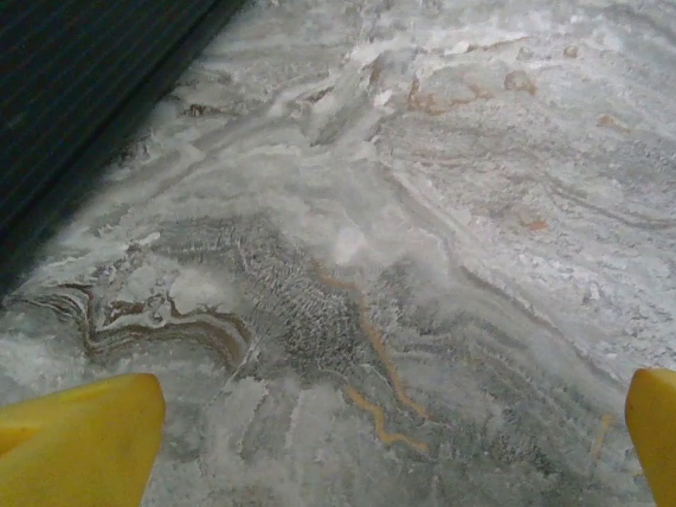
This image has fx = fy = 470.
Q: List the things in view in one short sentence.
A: In view are a marble-patterned surface, a dark ribbed object and two yellow gripper tips.
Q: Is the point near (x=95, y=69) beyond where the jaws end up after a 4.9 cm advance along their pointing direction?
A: yes
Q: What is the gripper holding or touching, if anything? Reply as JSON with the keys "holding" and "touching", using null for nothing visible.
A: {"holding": null, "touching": null}
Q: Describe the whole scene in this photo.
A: The camera looks down at a grey and white surface with a marble-like pattern of swirls, brown patches and golden veins. A dark, ribbed object crosses the upper left corner. Two yellow gripper tips show at the lower left and lower right edges.
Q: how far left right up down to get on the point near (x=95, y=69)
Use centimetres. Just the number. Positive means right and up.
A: (-11, +5)
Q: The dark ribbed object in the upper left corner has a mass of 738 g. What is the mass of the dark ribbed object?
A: 738 g
